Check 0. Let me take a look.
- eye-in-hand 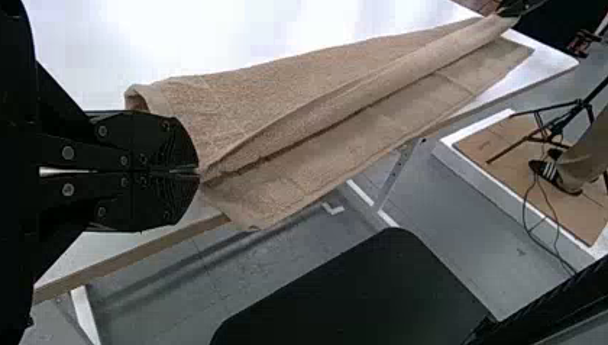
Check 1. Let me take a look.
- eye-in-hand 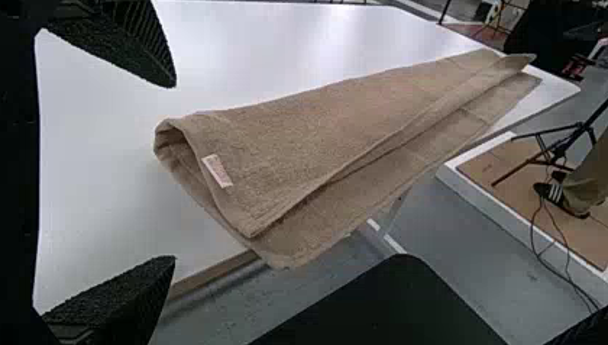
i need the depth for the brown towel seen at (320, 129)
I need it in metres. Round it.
0.3 m
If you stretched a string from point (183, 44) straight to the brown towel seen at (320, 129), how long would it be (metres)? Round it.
0.3 m
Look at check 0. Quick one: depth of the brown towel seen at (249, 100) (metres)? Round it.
0.3 m
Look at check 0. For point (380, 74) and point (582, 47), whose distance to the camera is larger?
point (582, 47)
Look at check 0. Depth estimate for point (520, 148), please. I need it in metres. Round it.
1.8 m
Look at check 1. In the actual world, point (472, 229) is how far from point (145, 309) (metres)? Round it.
1.7 m
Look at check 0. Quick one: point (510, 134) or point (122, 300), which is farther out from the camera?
point (510, 134)
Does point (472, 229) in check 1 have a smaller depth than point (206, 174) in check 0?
no
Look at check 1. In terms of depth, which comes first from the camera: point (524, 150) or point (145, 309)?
point (145, 309)
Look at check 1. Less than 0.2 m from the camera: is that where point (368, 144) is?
no
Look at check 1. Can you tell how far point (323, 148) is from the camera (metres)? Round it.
0.3 m
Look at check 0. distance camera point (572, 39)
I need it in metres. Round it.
4.1 m
